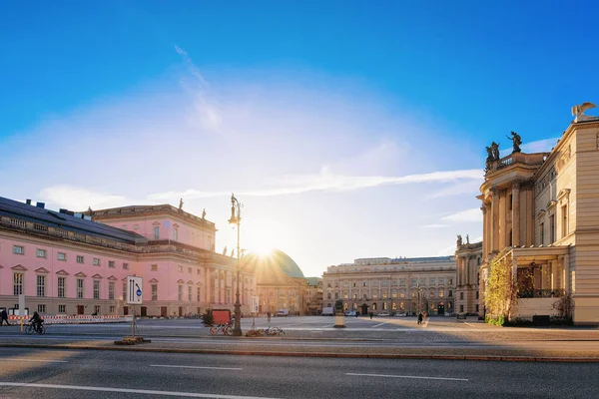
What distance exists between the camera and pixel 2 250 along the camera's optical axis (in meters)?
63.4

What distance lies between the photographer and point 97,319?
6419cm

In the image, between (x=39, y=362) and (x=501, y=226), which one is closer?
(x=39, y=362)

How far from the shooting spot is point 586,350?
20172mm

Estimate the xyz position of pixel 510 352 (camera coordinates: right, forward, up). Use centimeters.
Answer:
(806, 1964, -585)

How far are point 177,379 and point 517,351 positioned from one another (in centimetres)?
1325

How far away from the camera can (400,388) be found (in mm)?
12242

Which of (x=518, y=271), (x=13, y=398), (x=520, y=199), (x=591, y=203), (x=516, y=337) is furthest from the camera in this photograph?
(x=520, y=199)

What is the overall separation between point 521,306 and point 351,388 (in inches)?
1558

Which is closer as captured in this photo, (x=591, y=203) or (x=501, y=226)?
(x=591, y=203)

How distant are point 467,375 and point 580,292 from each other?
3492cm

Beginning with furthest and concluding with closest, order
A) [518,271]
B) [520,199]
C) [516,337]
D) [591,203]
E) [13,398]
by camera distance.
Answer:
[520,199] → [518,271] → [591,203] → [516,337] → [13,398]

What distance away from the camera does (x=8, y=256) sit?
64.1 metres

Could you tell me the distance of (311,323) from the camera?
6159 cm

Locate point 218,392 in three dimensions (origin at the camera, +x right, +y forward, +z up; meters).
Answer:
(-1.88, 11.85, -4.45)

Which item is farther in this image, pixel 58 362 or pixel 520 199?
pixel 520 199

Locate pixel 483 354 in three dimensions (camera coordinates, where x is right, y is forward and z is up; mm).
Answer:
(6789, 18953, -5722)

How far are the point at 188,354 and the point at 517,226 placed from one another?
171 ft

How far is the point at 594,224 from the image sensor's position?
4328cm

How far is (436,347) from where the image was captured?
22.1 metres

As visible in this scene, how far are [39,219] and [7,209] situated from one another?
6243mm

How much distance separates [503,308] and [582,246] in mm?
9820

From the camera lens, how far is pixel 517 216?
62.6m
